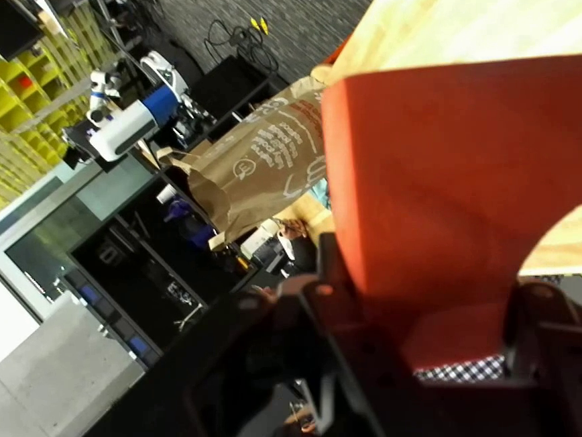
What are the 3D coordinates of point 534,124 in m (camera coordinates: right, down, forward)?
(0.060, -0.023, 0.119)

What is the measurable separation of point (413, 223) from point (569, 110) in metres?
0.048

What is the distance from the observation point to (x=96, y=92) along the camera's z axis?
4.870 meters

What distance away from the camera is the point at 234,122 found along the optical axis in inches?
143.12

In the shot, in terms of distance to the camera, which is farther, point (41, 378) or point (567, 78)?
point (41, 378)

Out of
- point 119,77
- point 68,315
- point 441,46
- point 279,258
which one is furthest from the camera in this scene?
point 119,77

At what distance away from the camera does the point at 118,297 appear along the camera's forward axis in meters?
3.285

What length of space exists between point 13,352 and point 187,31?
9.311 ft

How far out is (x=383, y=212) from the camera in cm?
12.1

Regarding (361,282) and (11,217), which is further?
(11,217)

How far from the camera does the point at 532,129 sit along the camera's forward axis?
0.119 meters

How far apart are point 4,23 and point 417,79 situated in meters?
5.020

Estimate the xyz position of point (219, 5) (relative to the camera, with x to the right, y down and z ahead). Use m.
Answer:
(-0.504, -1.513, 3.508)

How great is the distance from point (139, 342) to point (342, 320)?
330.8 centimetres

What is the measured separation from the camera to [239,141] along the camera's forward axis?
3.468 ft

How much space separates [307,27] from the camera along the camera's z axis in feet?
9.366

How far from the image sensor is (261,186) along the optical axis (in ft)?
3.412
